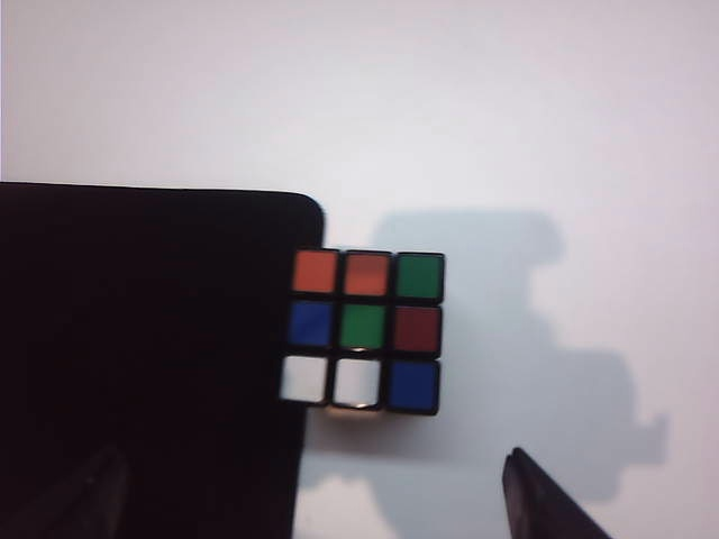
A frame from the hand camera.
i need the depth for the cube near (363, 320)
I need it in metres.
about 0.187 m
Measure the sideways offset of the cube near (363, 320) from the jaws. I need it in metres.
0.006 m to the right
